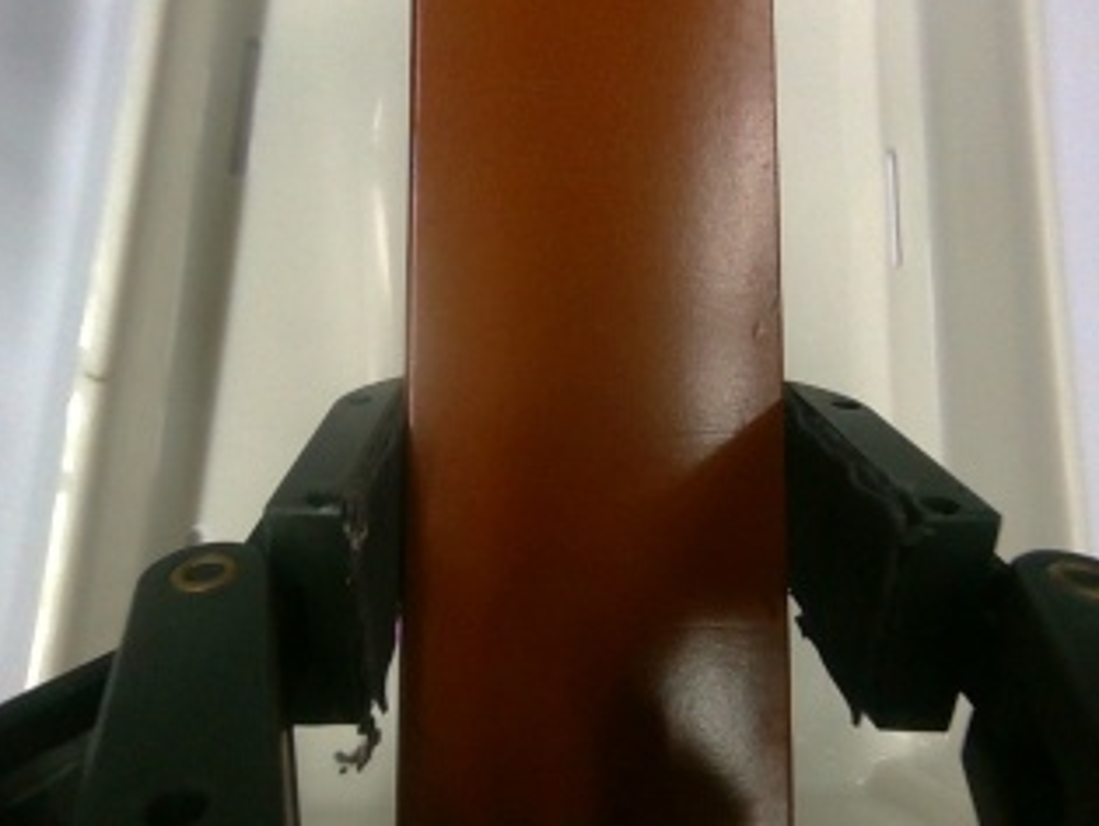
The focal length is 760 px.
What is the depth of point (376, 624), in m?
0.073
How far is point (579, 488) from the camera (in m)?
0.080
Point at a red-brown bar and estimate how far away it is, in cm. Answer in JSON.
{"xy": [596, 712], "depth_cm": 7.9}
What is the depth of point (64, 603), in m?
0.123
